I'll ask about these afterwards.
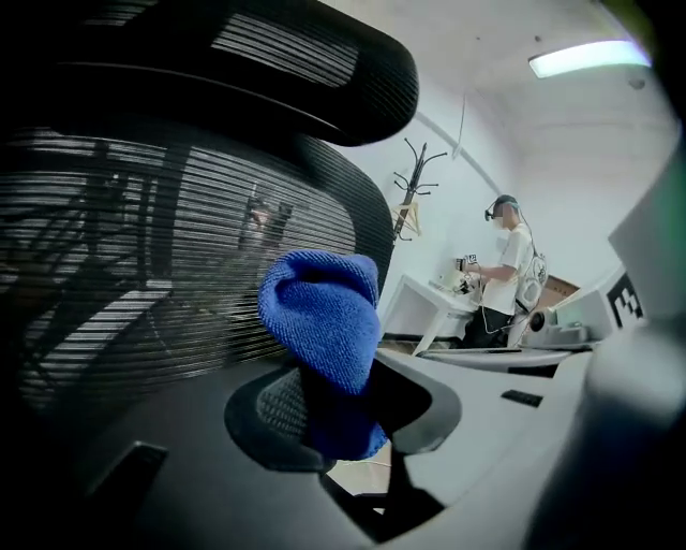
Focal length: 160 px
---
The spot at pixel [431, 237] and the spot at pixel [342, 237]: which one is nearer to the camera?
the spot at pixel [342, 237]
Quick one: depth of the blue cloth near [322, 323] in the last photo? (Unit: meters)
0.074 metres
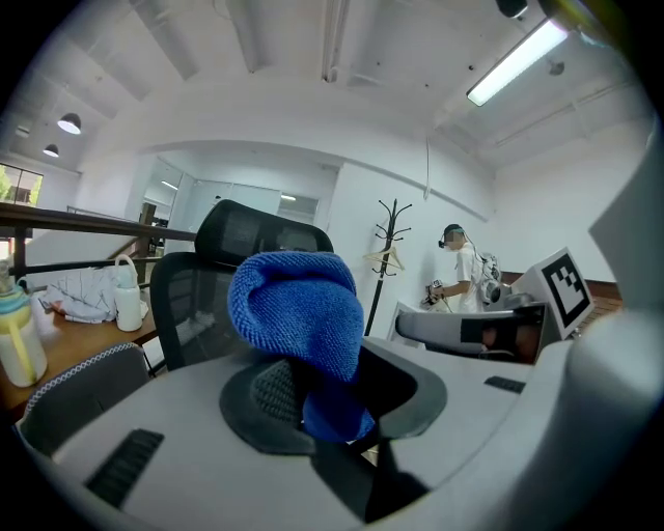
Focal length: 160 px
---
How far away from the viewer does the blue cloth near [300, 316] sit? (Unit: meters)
0.069 metres
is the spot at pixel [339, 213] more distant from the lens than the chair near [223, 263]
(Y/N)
Y
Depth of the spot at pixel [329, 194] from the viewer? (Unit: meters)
3.362 metres
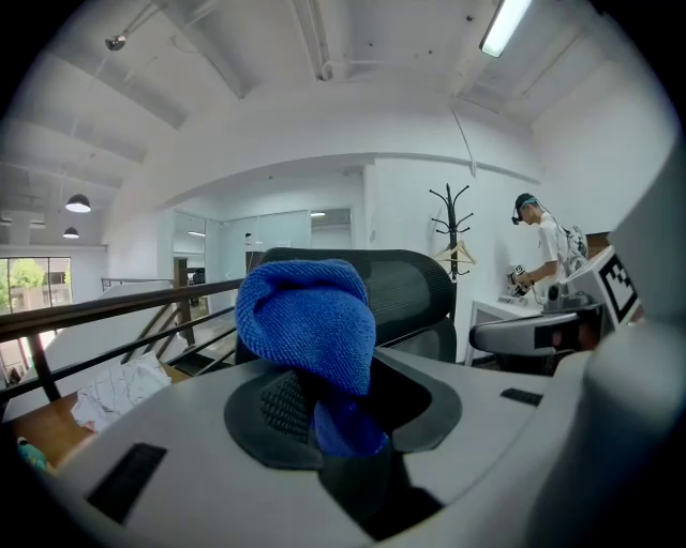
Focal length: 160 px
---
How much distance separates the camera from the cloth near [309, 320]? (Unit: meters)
0.070 metres
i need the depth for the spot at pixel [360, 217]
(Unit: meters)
3.182 metres
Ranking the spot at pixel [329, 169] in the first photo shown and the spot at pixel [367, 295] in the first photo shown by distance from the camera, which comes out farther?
the spot at pixel [329, 169] in the first photo shown
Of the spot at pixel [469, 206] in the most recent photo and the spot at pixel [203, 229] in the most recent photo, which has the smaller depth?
the spot at pixel [469, 206] in the most recent photo
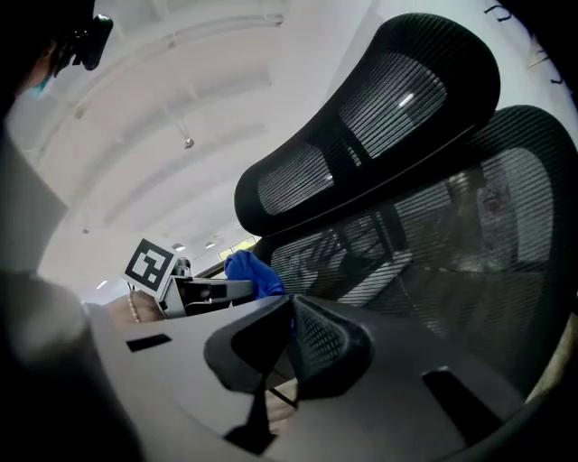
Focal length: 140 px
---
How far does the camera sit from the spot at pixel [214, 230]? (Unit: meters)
6.371 metres
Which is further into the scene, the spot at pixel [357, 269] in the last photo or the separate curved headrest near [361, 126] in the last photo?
the spot at pixel [357, 269] in the last photo
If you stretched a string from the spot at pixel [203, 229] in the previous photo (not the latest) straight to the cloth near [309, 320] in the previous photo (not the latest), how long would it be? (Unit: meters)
4.418 metres
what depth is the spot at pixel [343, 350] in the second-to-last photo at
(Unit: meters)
0.071 metres
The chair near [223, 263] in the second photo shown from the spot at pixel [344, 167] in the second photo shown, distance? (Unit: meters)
1.643 metres
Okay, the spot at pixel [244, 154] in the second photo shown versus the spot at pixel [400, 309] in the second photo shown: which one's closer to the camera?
the spot at pixel [400, 309] in the second photo shown
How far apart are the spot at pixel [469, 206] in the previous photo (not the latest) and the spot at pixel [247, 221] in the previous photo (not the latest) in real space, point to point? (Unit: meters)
4.073 metres
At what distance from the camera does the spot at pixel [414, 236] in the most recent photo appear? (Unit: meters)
0.112 metres
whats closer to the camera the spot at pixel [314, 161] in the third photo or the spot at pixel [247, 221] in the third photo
the spot at pixel [314, 161] in the third photo
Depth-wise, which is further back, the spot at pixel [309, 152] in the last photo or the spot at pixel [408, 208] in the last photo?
the spot at pixel [309, 152] in the last photo
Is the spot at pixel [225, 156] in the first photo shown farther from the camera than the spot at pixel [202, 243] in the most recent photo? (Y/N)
N
